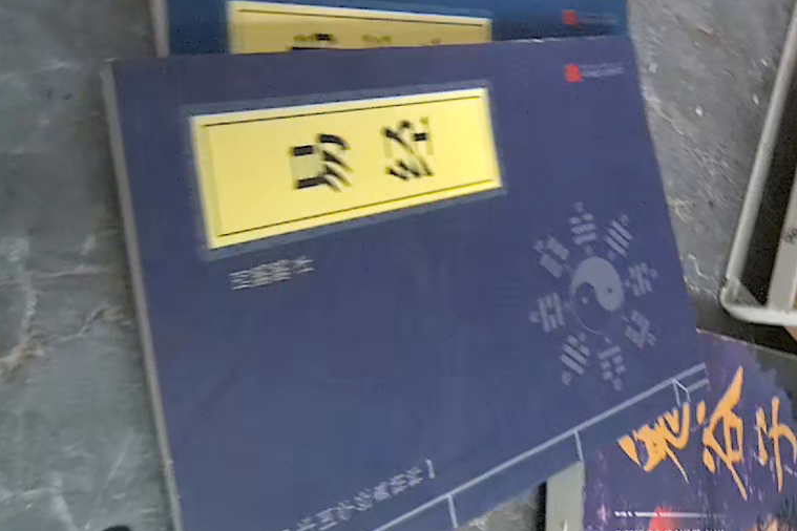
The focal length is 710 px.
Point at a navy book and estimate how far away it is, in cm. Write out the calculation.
Pixel: (414, 302)
Edge pixels: (368, 50), (454, 526)
Apparent size = sqrt((454 - 368)**2 + (526 - 50)**2) = 484 px
True size ~ 12.9 cm
Distance from the camera = focal length * true size / apparent size = 710 * 12.9 / 484 = 18.9 cm
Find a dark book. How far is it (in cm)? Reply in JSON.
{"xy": [225, 1], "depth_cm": 18.3}
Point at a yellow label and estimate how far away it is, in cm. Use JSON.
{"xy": [295, 167], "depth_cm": 18.6}
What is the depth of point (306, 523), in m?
0.177
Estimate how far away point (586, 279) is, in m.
0.244
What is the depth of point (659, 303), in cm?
26.1
